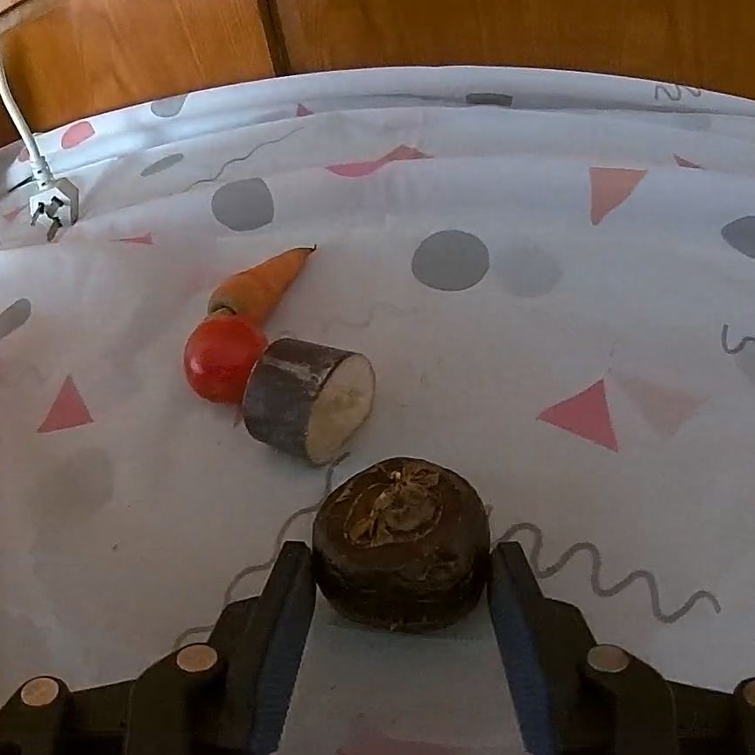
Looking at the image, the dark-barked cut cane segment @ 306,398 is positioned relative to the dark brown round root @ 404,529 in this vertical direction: up.
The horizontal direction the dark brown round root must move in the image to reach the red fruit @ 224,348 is left.
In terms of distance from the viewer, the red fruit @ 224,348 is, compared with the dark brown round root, farther.
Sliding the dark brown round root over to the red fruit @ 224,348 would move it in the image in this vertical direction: up.
